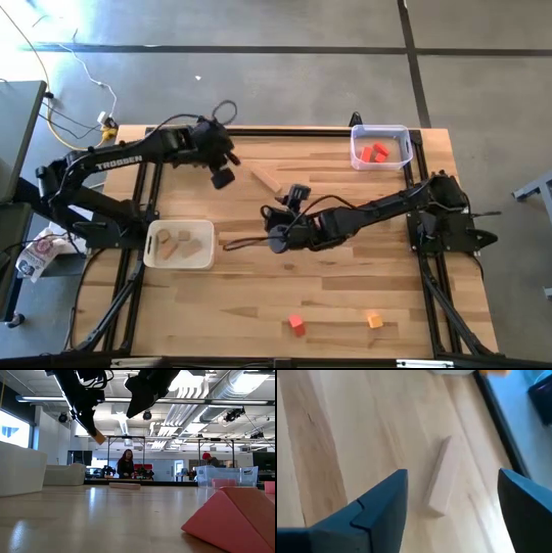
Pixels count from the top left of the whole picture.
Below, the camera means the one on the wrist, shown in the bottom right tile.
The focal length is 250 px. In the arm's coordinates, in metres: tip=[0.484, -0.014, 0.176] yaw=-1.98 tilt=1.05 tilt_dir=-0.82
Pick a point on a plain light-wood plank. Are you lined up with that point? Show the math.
Plain light-wood plank: pixel (439, 485)
Going straight down, the gripper lands at: (336, 538)
Offset right in the picture: about 0.122 m
Offset up in the picture: about 0.080 m
Picture right, in the arm's axes = (cos(yaw), sin(yaw)) = (cos(-1.98), sin(-1.98)) = (-0.398, -0.917)
Picture up, in the arm's axes = (-sin(yaw), cos(yaw)) = (0.917, -0.398)
Move = offset right * picture right + offset up * picture up = 0.122 * (-0.398, -0.917) + 0.080 * (0.917, -0.398) = (0.025, -0.144) m
Goal = tip + move = (0.484, -0.014) + (0.025, -0.144) = (0.509, -0.158) m
Length of the move = sqrt(0.025^2 + (-0.144)^2) = 0.146 m
Lined up (within 0.02 m)? 0.146 >= 0.02, so no
